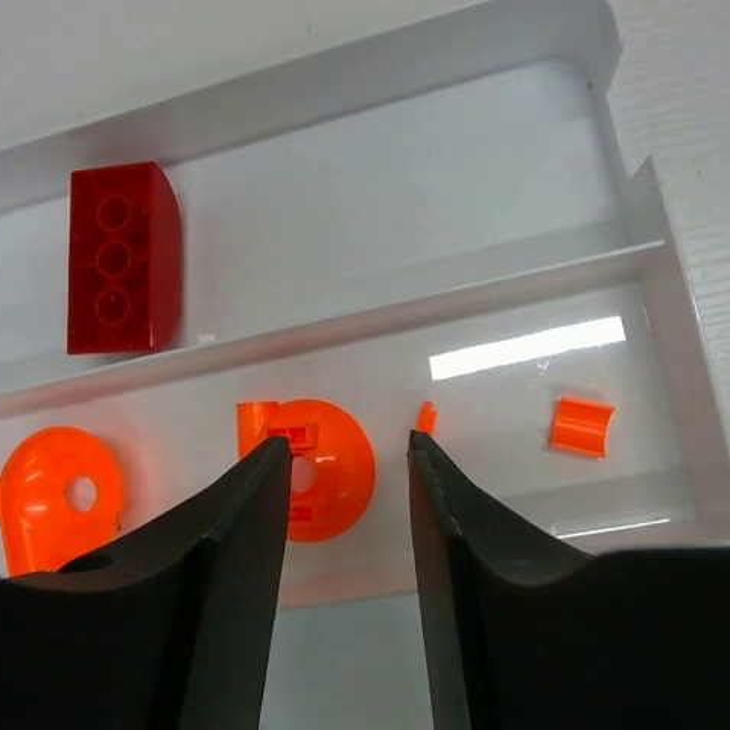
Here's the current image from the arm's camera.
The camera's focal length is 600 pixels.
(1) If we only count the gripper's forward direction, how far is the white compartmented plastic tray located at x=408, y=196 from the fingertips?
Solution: 0.096 m in the pointing direction.
